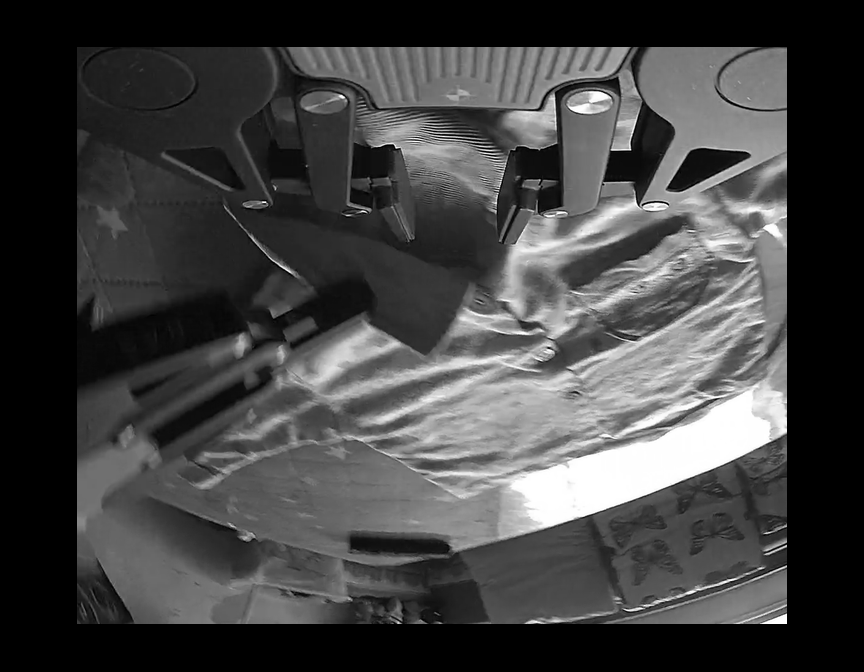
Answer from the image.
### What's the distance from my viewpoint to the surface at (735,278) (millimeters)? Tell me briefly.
Depth: 240 mm.

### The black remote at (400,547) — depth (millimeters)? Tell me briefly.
660 mm.

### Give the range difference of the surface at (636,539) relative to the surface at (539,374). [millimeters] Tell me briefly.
1203 mm more distance.

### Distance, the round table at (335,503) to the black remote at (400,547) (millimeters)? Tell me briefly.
206 mm or so.

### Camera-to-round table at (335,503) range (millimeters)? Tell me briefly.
Approximately 515 mm.

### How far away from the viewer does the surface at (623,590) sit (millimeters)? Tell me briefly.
The surface at (623,590) sits about 1501 mm away.

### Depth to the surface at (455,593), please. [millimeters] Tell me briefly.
It's roughly 1974 mm from the lens.

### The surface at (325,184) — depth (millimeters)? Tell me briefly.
It's about 88 mm away.

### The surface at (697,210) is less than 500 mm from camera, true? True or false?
True

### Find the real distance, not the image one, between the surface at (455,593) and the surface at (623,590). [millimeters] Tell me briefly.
Looks like 840 mm.

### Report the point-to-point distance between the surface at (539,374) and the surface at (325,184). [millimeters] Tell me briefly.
About 249 mm apart.

